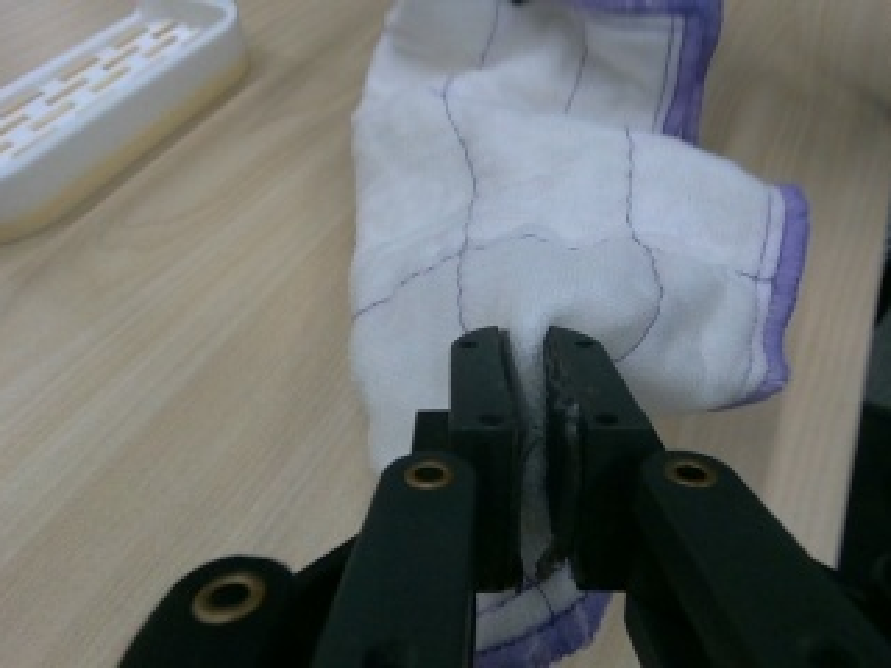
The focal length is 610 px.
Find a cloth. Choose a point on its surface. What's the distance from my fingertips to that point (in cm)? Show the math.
Where the fingertips would meet: at (525, 374), depth ≈ 11.4 cm
Cloth: at (549, 215), depth ≈ 15.4 cm
Ahead = object depth − fingertip depth = 15.4 − 11.4 = 4.0 cm
Right of the fingertips ≈ 1.0 cm
Down from the fingertips ≈ -3.8 cm
Distance = √(ahead² + right² + down²) = √(4.0² + 1.0² + (-3.8)²) = 5.6 cm
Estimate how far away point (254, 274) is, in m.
0.21
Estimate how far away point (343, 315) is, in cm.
20.5
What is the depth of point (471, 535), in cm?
6.2
